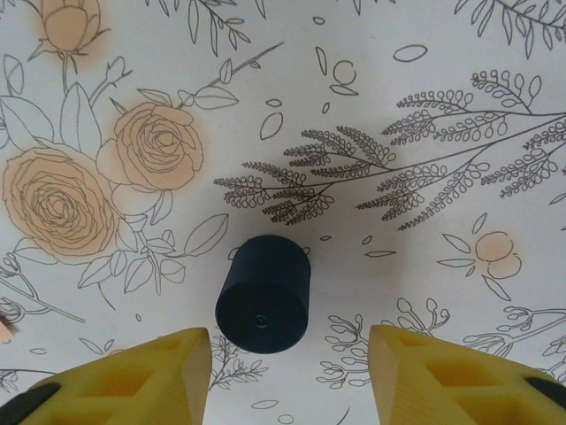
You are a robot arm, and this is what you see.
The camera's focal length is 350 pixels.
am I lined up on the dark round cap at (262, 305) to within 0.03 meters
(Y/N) Y
